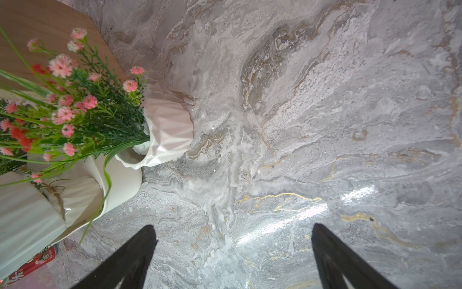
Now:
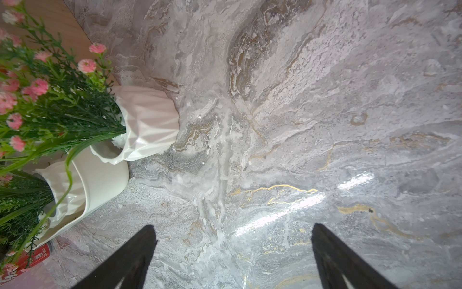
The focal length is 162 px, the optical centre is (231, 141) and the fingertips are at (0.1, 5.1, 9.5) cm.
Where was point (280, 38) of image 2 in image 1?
[289, 61]
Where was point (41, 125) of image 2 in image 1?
[84, 134]
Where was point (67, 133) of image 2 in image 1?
[104, 140]
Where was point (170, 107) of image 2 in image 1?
[186, 118]
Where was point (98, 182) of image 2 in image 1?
[114, 186]
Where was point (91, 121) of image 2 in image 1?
[122, 130]
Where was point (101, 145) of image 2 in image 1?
[123, 152]
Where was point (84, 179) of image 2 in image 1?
[104, 183]
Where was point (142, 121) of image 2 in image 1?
[164, 130]
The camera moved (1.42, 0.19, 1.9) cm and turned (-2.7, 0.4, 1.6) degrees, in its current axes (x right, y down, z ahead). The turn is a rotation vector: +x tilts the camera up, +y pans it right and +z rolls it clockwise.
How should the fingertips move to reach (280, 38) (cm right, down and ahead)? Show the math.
In image 1: (289, 61)
Lens distortion: small
With the camera's turn undone = (289, 61) rotated by (2.7, -0.4, -1.6) degrees = (287, 50)
Parallax in y = 50 - 38 = 12 px
Pixels from centre = 50 - 141 = -91 px
Depth = (focal length · move down - pixels from centre · move ahead) / parallax = (162 · 0.19 - (-91) · 1.9) / 12 = (30.78 - (-172.9)) / 12 = 203.68 / 12 = 17.0 cm
Right of the camera ≈ 5.2 cm
Down from the camera ≈ -10.1 cm
From the fingertips = (right, down, depth) - fingertips = (5.2, -10.1, 17.0) - (0.1, 5.1, 9.5) = (5.1, -15.2, 7.5) cm
Is that point where the fingertips would close? no
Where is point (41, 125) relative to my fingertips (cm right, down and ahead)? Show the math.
In image 1: (84, 134)
Lens distortion: small
With the camera's turn undone = (84, 134) rotated by (2.7, -0.4, -1.6) degrees = (81, 130)
Parallax in x = 81 - 41 = 40 px
Pixels from centre = 81 - 231 = -150 px
Depth = (focal length · move right - pixels from centre · move ahead) / parallax = (162 · 1.42 - (-150) · 1.9) / 40 = (230.04 - (-285)) / 40 = 515.04 / 40 = 12.9 cm
Right of the camera = (x - centre x) · depth / focal length = (41 - 231) · 12.9 / 162 = -15.1 cm
Down from the camera = (y - centre y) · depth / focal length = (125 - 141) · 12.9 / 162 = -1.3 cm
From the fingertips = (right, down, depth) - fingertips = (-15.1, -1.3, 12.9) - (0.1, 5.1, 9.5) = (-15.2, -6.4, 3.4) cm
Is that point where the fingertips would close? no
